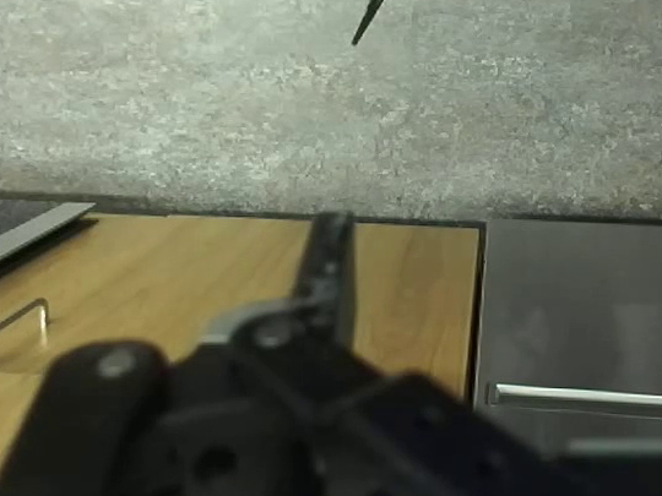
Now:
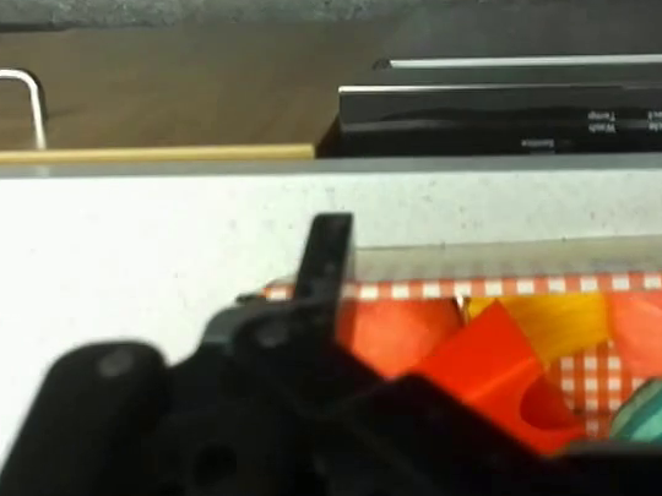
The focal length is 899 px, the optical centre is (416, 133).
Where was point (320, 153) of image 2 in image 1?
out of view
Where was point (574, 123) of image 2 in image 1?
out of view
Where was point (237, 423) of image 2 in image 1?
on the gripper
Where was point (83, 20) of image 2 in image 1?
[176, 196]
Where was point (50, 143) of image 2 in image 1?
hidden
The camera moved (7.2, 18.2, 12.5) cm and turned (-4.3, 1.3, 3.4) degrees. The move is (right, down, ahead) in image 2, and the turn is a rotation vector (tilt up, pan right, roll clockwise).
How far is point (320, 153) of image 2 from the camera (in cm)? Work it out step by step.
Match in image 1: out of view, so can't triangulate
Depth ≈ 44.7 cm
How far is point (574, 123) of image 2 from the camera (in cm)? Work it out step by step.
Match in image 1: out of view, so can't triangulate
Depth ≈ 45.0 cm
